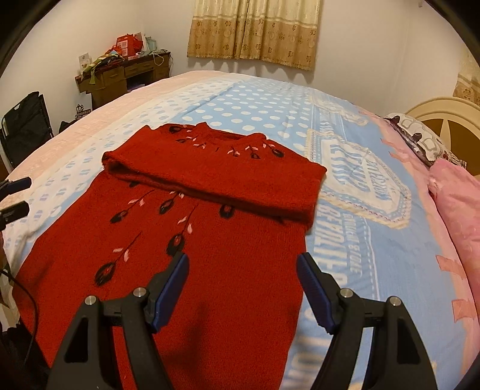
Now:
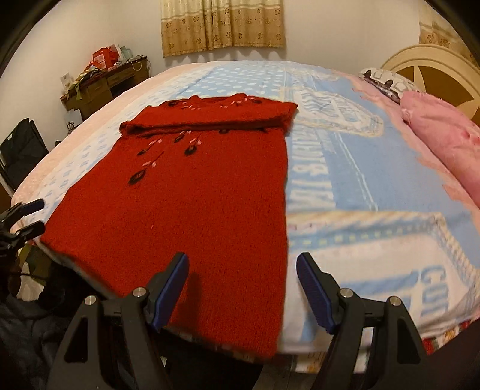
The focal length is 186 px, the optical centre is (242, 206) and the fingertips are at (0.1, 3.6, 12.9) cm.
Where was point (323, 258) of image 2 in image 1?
out of view
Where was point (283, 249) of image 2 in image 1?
out of view
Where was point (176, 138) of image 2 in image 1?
[162, 205]
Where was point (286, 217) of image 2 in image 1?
out of view
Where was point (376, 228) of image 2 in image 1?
out of view
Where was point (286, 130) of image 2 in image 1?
[309, 224]
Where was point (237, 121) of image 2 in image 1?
[247, 201]
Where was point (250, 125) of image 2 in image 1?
[264, 210]
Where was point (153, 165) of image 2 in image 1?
[125, 258]
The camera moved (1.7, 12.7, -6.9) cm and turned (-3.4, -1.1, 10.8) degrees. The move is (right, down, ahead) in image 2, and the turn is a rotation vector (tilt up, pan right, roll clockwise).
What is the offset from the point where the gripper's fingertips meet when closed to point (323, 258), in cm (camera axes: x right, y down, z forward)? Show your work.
Same point in image 1: out of view, so can't triangulate
Depth ≈ 13.9 cm
Right of the camera ≈ 6.8 cm
Down from the camera ≈ 4.2 cm
Offset = (right, down, depth) − fingertips = (6.8, 4.2, 13.9) − (0.1, 3.6, 12.9) = (6.7, 0.6, 1.0) cm
Would the fingertips close on that exact spot? no
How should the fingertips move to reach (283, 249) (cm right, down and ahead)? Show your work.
Same point in image 1: out of view, so can't triangulate
Depth ≈ 14.3 cm
Right of the camera ≈ 3.3 cm
Down from the camera ≈ 3.4 cm
Offset = (right, down, depth) − fingertips = (3.3, 3.4, 14.3) − (0.1, 3.6, 12.9) = (3.2, -0.2, 1.4) cm
Would the fingertips close on that exact spot? maybe
